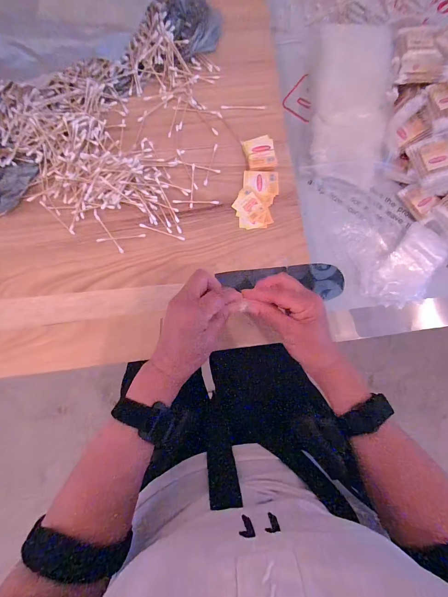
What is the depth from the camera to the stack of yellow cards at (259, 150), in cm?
42.5
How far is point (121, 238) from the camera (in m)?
0.407
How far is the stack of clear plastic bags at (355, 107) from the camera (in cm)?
47.5
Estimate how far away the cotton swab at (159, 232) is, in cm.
41.4
